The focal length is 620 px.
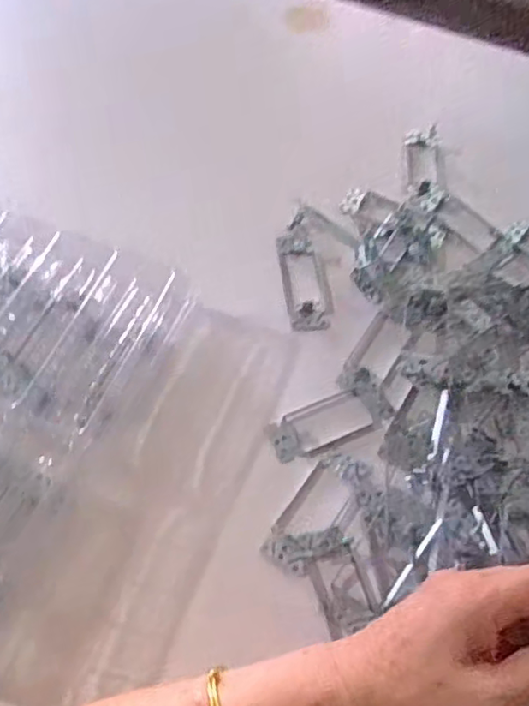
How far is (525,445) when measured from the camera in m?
0.506

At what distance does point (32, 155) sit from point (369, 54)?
0.433 metres

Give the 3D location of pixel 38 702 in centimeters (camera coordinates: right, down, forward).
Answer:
(-14.6, 22.5, 36.7)

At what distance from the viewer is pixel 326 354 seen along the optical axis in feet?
1.797

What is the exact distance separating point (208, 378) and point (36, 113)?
498 mm

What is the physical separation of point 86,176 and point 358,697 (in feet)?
2.354

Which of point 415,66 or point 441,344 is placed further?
point 415,66

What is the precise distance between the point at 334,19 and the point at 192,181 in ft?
0.800

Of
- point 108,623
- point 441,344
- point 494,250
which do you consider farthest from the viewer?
point 494,250

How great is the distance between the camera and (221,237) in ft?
2.657

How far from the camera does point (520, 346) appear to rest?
572 mm

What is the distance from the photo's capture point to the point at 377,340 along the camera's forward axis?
0.555 metres

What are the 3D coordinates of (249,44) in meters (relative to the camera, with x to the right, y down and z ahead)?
(-0.021, -0.362, 0.782)

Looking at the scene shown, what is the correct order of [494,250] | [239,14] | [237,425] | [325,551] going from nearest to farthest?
1. [325,551]
2. [237,425]
3. [494,250]
4. [239,14]

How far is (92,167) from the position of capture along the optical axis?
825 mm

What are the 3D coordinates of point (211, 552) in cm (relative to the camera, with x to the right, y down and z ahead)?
(-3.9, 14.8, 44.5)

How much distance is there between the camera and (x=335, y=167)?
78.8 cm

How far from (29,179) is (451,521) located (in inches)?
26.46

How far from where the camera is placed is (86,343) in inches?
19.11

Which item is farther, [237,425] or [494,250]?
[494,250]

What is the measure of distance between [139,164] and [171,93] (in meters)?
0.092

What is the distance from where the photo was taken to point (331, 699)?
0.314 meters

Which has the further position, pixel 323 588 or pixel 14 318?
pixel 14 318
